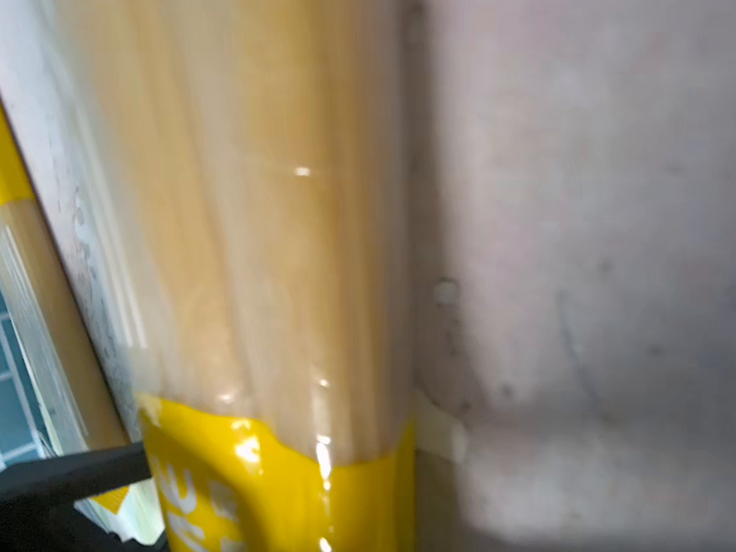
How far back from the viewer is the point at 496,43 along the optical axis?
62 mm

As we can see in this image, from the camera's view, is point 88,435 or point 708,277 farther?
point 88,435

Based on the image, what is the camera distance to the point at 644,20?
0.053 m

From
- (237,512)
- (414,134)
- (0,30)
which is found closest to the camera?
(414,134)

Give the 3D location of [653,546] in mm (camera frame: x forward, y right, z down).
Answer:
(59, 39, 34)

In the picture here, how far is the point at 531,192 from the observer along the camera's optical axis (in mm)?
63

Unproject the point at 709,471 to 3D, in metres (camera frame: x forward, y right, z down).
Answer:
(0.054, 0.041, 0.022)

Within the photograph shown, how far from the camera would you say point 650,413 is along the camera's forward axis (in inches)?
2.26

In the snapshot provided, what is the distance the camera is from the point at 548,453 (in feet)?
0.220

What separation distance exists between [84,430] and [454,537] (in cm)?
21.2

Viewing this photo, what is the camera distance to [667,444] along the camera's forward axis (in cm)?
5.7

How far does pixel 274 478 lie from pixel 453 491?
0.034 m

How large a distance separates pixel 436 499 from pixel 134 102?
0.282 feet

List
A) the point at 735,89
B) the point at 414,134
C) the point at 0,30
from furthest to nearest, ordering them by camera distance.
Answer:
the point at 0,30 > the point at 414,134 > the point at 735,89

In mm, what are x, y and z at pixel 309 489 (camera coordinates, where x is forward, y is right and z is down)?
(75, -10, 36)

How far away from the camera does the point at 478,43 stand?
6.4 centimetres

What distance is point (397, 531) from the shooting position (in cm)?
7.7

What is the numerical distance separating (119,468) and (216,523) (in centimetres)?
5.5

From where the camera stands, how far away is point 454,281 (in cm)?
7.2

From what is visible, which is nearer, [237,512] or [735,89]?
[735,89]

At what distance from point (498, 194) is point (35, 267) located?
0.809 ft
